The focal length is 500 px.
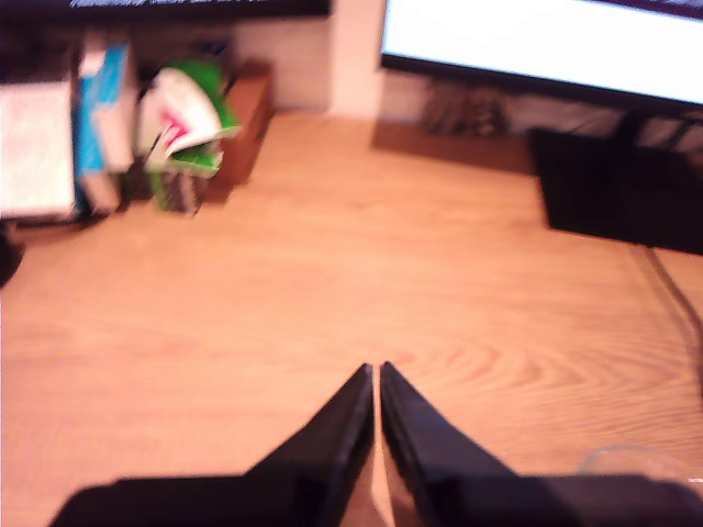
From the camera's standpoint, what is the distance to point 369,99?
557 millimetres

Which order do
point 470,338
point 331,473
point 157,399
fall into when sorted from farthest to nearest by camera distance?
point 470,338 > point 157,399 > point 331,473

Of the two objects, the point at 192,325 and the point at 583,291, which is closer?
the point at 192,325

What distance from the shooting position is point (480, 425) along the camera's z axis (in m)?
0.317

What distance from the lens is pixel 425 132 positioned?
1.864 feet

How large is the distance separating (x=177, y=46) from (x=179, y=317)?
30.8cm

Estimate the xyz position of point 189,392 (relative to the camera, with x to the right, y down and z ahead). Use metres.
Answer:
(-0.107, 0.073, 0.307)

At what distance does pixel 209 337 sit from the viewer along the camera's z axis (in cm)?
33.7

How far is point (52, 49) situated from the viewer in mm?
414

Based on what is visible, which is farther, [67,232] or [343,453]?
[67,232]

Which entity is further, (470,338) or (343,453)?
(470,338)

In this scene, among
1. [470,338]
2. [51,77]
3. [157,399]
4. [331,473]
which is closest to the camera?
[331,473]

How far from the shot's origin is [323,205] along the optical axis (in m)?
0.452

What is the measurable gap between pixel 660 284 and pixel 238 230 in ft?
1.196

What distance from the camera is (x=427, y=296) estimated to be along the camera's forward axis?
388 millimetres

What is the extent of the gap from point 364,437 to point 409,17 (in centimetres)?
36.7

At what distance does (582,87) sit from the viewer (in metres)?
0.410

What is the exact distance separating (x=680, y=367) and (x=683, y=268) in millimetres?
124

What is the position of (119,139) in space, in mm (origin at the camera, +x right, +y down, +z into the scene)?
(-177, -97, 362)

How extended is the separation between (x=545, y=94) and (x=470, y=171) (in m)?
0.119

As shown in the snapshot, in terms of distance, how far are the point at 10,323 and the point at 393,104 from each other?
420mm

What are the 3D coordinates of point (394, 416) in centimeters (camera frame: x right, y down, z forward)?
(0.6, 2.9, 10.1)

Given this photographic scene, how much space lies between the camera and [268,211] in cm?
43.7
